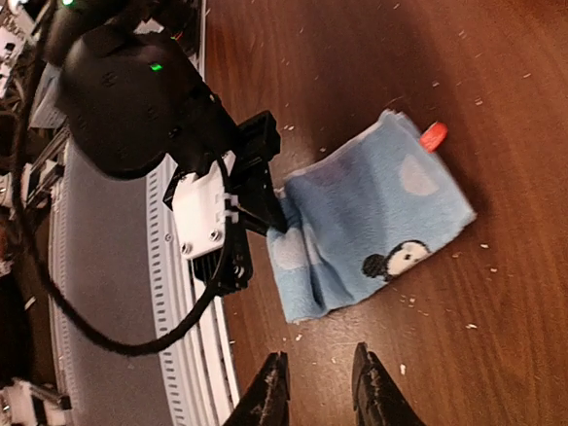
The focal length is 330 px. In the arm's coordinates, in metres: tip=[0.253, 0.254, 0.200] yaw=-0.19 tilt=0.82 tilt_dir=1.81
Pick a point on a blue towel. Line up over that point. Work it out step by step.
Blue towel: pixel (374, 207)
Going straight down, the gripper lands at: (412, 317)
Offset right in the picture ≈ -0.025 m
Offset up in the picture ≈ 0.096 m
Picture right, in the arm's axes = (cos(yaw), sin(yaw)) = (cos(-0.19), sin(-0.19)) = (0.982, -0.189)
Picture up, in the arm's axes = (-sin(yaw), cos(yaw)) = (0.189, 0.982)
Move = offset right · picture right + offset up · picture up = -0.025 · (0.982, -0.189) + 0.096 · (0.189, 0.982) = (-0.006, 0.099) m
Goal = tip + move = (0.253, 0.254) + (-0.006, 0.099) = (0.247, 0.353) m
Length of the move = √((-0.006)² + 0.099²) = 0.099 m
Lined up to begin with (within 0.02 m)? 0.099 ≥ 0.02, so no
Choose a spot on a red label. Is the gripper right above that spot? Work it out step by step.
Red label: pixel (431, 139)
Going straight down, the gripper lands at: (412, 317)
Offset right in the picture ≈ 0.032 m
Offset up in the picture ≈ 0.149 m
Picture right, in the arm's axes = (cos(yaw), sin(yaw)) = (cos(-0.19), sin(-0.19)) = (0.982, -0.189)
Picture up, in the arm's axes = (-sin(yaw), cos(yaw)) = (0.189, 0.982)
Move = offset right · picture right + offset up · picture up = 0.032 · (0.982, -0.189) + 0.149 · (0.189, 0.982) = (0.060, 0.140) m
Goal = tip + move = (0.253, 0.254) + (0.060, 0.140) = (0.313, 0.394) m
Length of the move = √(0.060² + 0.140²) = 0.152 m
Lined up (within 0.02 m)? 0.152 ≥ 0.02, so no
